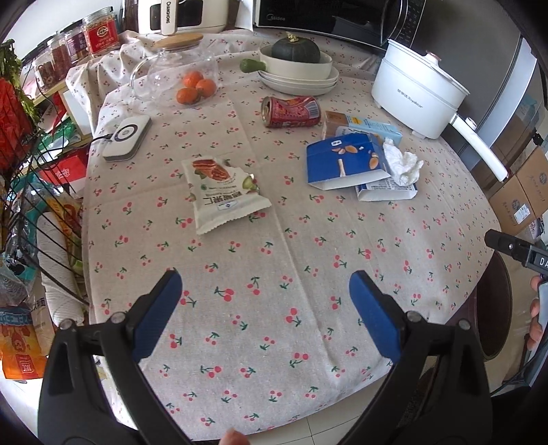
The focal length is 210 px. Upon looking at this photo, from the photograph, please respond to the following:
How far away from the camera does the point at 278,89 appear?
358 mm

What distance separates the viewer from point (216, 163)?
0.239 m

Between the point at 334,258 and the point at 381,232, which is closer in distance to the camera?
the point at 334,258

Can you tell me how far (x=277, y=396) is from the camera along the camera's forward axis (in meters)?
0.133

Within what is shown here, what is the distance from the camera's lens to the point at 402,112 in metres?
0.348

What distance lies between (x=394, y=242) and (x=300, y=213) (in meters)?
0.126

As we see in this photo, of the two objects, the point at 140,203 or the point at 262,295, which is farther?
the point at 140,203

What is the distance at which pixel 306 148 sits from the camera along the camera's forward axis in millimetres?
287

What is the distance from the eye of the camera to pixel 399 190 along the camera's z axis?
233 mm

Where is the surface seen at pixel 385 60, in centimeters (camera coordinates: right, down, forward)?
(27.7, -35.6, 32.3)

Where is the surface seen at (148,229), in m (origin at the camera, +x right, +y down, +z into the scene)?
(-0.125, 0.016, 0.202)

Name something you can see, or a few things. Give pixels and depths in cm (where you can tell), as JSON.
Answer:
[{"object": "wire rack", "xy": [30, 191]}, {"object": "dark blue carton", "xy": [346, 160], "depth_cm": 23.5}, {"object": "red can", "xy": [291, 111], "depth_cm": 28.7}, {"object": "crumpled white tissue", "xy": [404, 164], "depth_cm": 21.4}, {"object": "cherry-print tablecloth", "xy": [274, 259], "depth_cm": 20.2}, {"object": "light blue carton", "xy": [370, 124], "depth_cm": 25.3}]

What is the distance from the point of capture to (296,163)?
0.269 metres

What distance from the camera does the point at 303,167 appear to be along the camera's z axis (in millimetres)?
267

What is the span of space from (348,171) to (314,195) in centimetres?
5.0

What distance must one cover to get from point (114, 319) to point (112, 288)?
142 mm

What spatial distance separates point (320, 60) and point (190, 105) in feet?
0.948

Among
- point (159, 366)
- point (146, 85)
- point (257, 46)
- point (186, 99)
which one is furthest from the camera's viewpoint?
point (257, 46)
